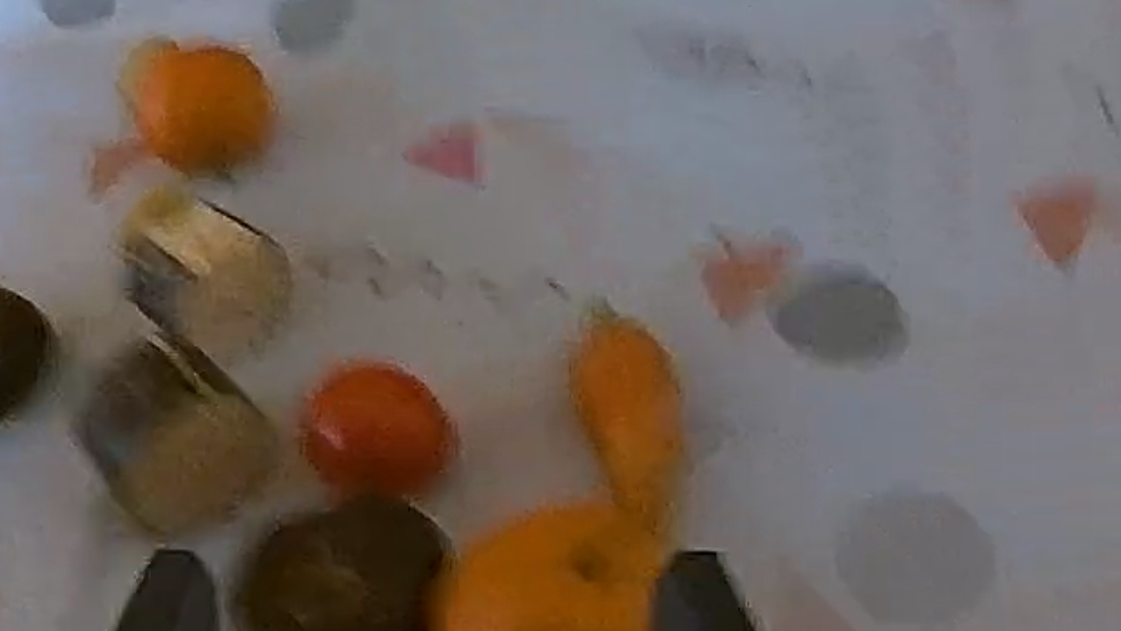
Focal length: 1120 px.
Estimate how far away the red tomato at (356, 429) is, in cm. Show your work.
Physical size ≈ 3.1 cm
Opposite edges: (300, 429), (456, 429)
Size in pixels = 456 - 300 = 156 px
Distance from the camera = focal length × physical size / size in pixels = 1120 × 3.1 / 156 = 22.3 cm
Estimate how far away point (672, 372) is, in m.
0.224
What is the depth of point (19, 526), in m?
0.235
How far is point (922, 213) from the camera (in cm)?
25.6
